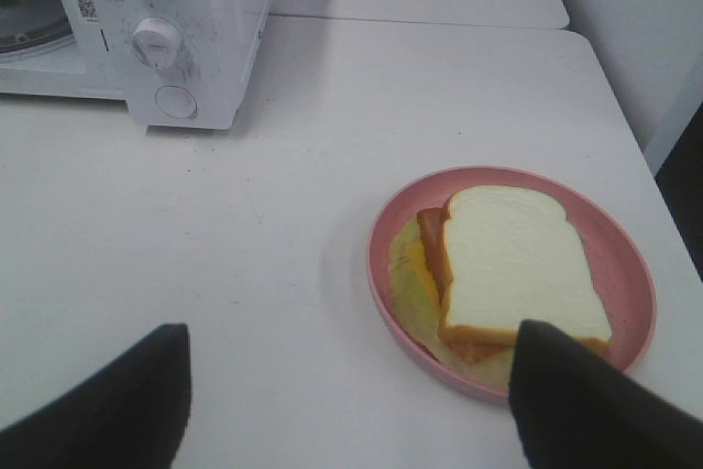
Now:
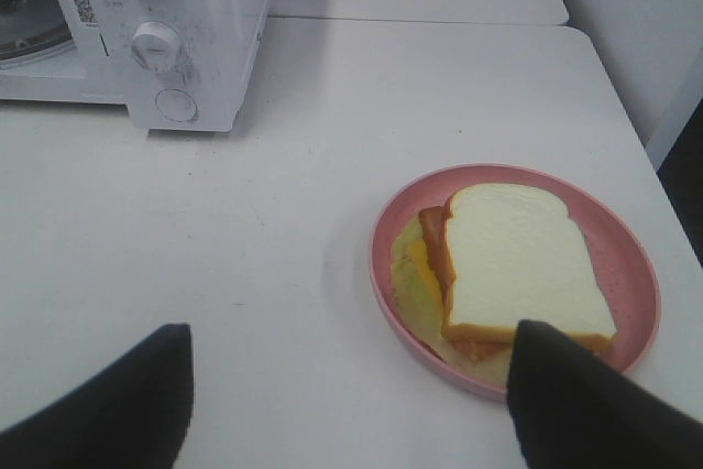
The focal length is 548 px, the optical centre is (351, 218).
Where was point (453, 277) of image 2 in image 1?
[451, 279]
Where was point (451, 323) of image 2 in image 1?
[448, 324]
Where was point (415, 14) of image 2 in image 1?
[416, 15]
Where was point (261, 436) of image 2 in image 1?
[256, 435]
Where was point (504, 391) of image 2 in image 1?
[503, 392]
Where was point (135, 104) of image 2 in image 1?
[135, 100]
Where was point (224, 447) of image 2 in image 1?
[219, 445]
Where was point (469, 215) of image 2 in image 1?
[467, 217]
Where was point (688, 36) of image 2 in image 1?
[688, 42]
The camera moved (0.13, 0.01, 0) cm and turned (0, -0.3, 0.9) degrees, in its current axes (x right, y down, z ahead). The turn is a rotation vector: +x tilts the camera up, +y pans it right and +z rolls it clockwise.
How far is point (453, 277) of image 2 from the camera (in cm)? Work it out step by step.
Same point in image 1: (451, 279)
Lens distortion: small
With the camera's turn undone = (451, 279) rotated by (0, 0.3, -0.9) degrees = (455, 277)
Shift in x = 455 - 453 = 2 px, too small to triangulate
Depth by eye ≈ 37.6 cm
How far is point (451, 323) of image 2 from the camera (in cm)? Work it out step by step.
Same point in image 1: (448, 324)
Lens distortion: small
With the camera's turn undone = (448, 324) rotated by (0, 0.3, -0.9) degrees = (453, 323)
Shift in x = 453 - 451 = 2 px, too small to triangulate
Depth by eye ≈ 35.4 cm
